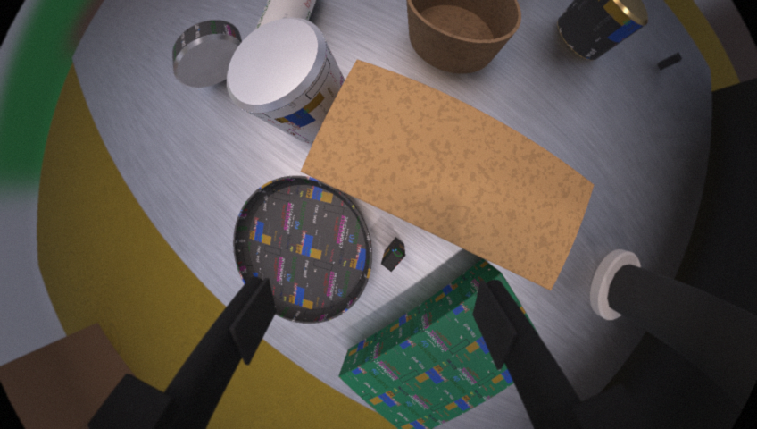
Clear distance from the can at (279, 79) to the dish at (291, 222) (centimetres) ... 3
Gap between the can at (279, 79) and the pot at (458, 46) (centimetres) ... 8
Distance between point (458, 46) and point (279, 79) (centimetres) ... 14
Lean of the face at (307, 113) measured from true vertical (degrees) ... 0
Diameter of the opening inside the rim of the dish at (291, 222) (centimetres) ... 14
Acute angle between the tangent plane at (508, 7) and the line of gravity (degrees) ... 3
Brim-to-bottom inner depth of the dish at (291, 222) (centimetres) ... 2
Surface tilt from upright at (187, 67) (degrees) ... 0
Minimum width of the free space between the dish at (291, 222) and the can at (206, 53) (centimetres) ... 15
